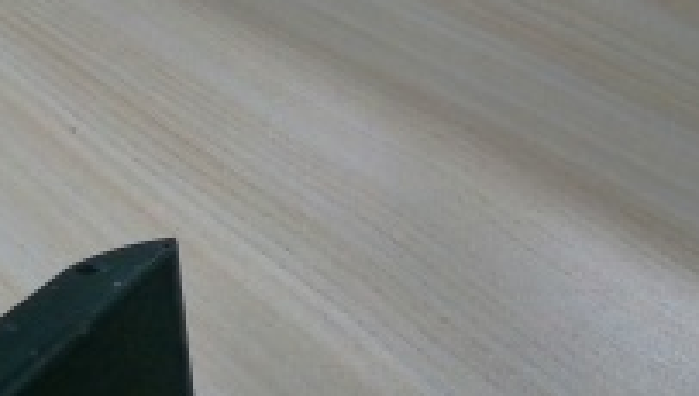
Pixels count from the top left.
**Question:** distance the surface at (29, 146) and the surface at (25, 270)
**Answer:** 0.033 m

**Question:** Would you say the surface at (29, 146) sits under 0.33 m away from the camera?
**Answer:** yes

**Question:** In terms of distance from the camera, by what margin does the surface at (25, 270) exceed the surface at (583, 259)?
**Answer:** 0.024 m

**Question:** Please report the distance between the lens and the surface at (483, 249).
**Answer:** 0.132 m

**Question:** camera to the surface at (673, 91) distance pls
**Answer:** 0.146 m

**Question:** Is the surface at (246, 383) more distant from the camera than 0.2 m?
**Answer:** no

